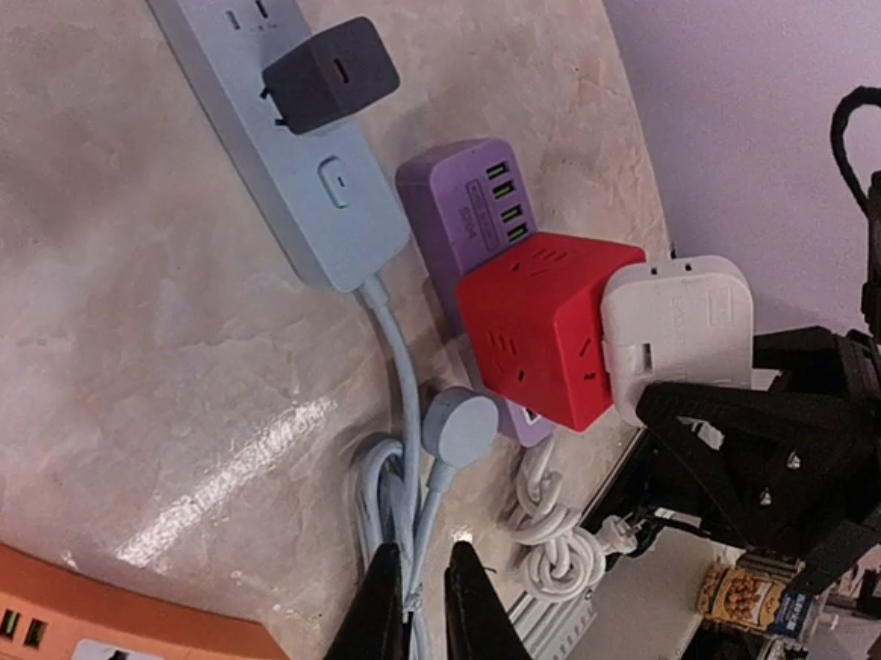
Prompt: Tell me the sideways distance I'd have to cover to line up with the red cube socket at (x=532, y=300). Use centimetres.
Response: right 4.3 centimeters

Prompt: How far past the fingertips, in the pointing direction, is the red cube socket at (x=532, y=300)? Use centimetres.
Response: 11.6 centimeters

